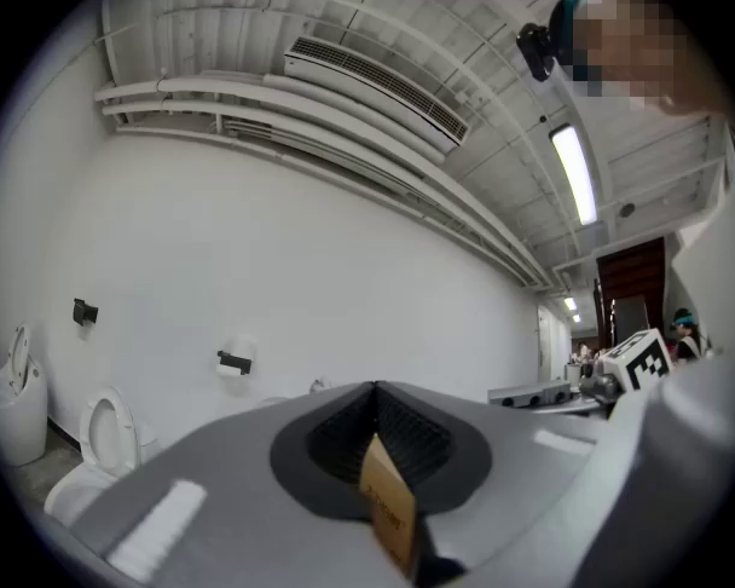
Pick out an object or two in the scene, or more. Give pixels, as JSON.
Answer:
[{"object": "small tan tag", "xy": [383, 502]}]

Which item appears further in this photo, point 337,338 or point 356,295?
point 356,295

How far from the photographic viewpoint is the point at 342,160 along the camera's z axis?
119.9 centimetres

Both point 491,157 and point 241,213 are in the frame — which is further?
point 491,157

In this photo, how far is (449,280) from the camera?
1.674 meters

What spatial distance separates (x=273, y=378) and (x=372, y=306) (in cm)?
75.5

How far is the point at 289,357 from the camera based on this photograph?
942mm

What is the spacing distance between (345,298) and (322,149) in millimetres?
1107

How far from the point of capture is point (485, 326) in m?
1.836

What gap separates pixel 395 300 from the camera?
1333 mm

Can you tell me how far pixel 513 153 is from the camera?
1056 mm

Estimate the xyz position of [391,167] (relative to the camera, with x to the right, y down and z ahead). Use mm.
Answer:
(167, -903, 1146)

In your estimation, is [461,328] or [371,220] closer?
[371,220]

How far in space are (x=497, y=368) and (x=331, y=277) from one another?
2.173m

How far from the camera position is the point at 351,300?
117.5cm

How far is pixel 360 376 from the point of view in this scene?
3.602 feet

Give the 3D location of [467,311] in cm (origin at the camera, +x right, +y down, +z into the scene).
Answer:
(101.7, 17.7, 171.6)

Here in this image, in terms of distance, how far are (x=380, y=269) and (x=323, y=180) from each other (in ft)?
2.676
